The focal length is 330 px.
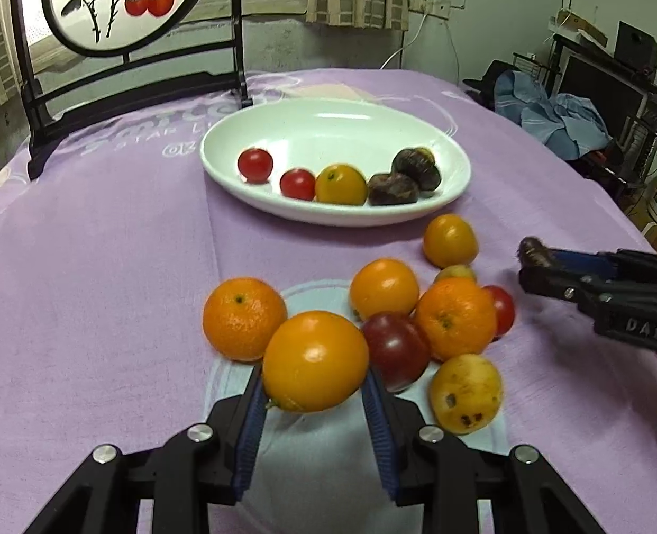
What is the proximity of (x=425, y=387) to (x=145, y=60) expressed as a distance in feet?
1.714

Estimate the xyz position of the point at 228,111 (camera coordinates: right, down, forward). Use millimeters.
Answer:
(-139, -223, 411)

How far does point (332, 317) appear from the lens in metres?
0.113

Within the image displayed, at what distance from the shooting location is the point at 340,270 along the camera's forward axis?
215mm

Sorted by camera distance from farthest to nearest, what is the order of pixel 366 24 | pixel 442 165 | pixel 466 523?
pixel 366 24, pixel 442 165, pixel 466 523

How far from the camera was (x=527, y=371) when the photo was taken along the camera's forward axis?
167 mm

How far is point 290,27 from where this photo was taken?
2.863 ft

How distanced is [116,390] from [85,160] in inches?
13.35

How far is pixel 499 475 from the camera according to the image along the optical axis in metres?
0.062

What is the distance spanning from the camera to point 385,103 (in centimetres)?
44.1

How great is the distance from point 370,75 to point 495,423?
61.1 cm

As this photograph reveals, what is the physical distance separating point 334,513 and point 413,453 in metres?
0.072

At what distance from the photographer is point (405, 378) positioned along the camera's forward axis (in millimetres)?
140

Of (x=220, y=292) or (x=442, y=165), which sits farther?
(x=442, y=165)

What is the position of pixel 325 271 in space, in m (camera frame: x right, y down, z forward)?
(-0.002, 0.003, 0.213)

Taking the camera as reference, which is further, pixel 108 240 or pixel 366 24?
pixel 366 24

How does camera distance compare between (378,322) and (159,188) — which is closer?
(378,322)

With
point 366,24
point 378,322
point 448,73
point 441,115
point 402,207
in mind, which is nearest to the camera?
point 378,322

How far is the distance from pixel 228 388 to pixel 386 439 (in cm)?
10.0

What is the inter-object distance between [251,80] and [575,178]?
579mm

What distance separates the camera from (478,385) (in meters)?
0.128

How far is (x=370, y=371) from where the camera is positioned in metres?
0.113

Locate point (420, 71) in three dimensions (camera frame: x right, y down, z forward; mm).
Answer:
(374, -791, 1103)
